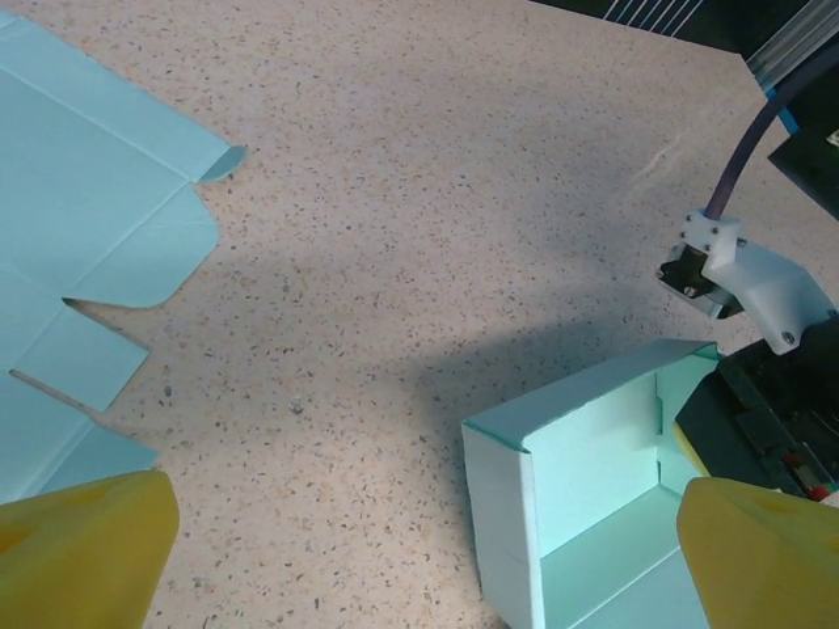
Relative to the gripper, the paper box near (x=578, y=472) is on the right.
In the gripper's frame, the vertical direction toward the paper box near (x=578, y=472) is down.
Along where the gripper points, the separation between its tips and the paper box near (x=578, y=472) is 0.16 meters.
